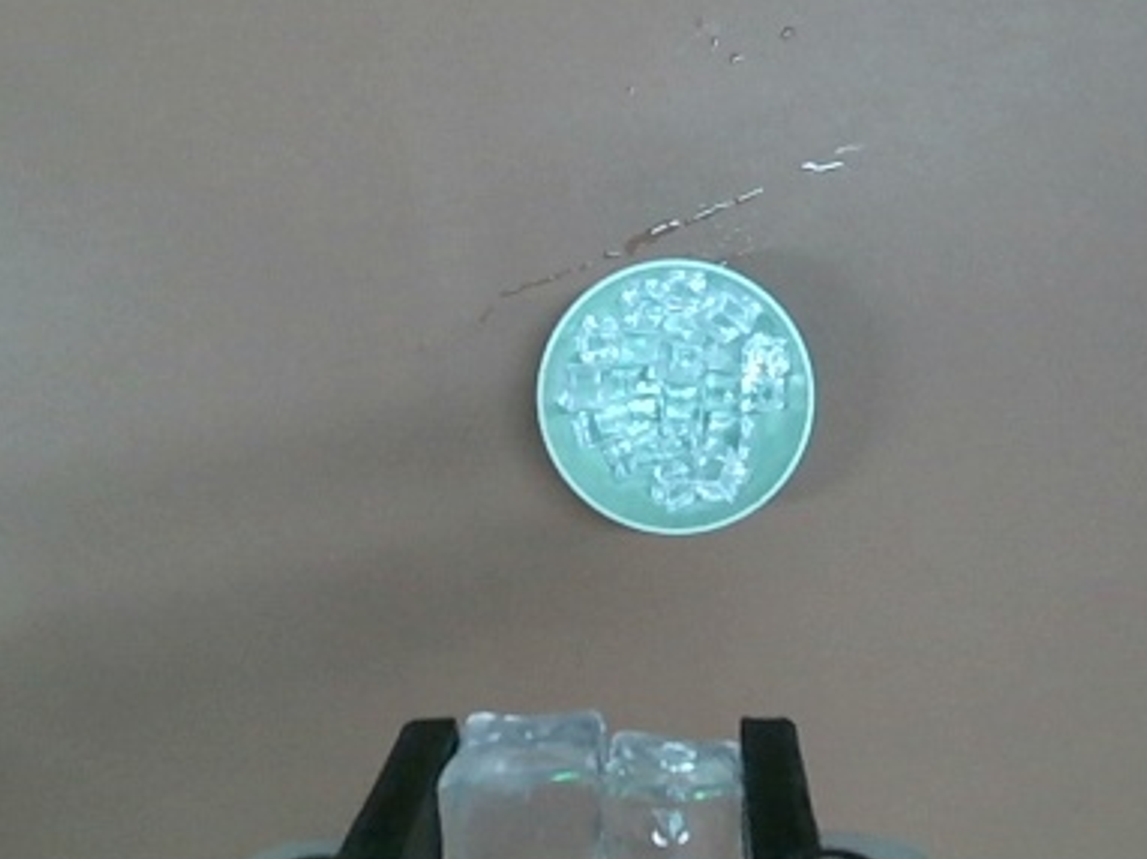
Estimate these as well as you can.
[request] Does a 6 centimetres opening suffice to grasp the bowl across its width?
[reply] no
